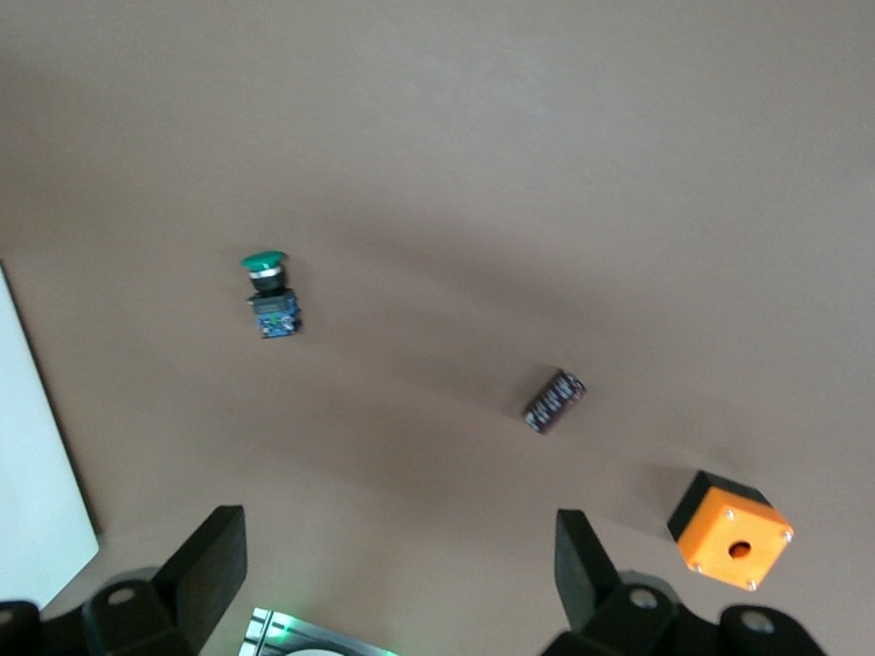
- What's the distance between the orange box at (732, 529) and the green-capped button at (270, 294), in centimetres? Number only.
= 49.0
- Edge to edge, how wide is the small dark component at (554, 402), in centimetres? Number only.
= 3.5
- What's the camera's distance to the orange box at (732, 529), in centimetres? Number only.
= 49.6
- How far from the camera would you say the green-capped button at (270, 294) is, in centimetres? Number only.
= 49.9
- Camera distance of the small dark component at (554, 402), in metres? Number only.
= 0.510
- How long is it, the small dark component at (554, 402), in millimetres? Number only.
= 65
